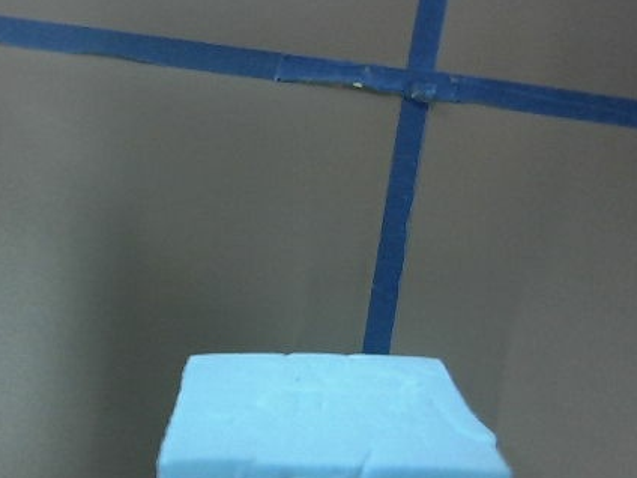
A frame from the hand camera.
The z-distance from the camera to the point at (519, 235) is 25.9 centimeters.
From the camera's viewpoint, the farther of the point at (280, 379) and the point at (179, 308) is the point at (179, 308).
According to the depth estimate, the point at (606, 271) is 26.2 centimeters from the camera.
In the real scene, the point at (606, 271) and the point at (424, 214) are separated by 7.0 centimeters, point to point.
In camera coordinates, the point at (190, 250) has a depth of 24.8 centimeters.
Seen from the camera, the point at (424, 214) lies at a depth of 25.5 centimeters.
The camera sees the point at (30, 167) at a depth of 24.2 centimeters.
